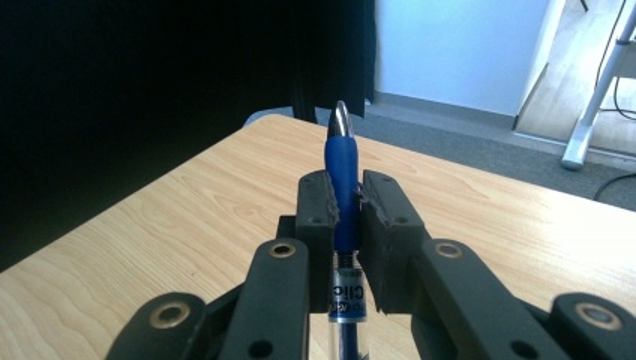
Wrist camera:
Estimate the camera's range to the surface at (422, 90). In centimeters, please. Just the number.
178

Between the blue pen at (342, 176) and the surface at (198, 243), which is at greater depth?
surface at (198, 243)

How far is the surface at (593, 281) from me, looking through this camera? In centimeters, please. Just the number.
27

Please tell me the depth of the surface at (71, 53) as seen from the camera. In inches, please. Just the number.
32

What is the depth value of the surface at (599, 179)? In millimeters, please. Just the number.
1251

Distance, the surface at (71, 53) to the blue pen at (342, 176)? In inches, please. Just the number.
39

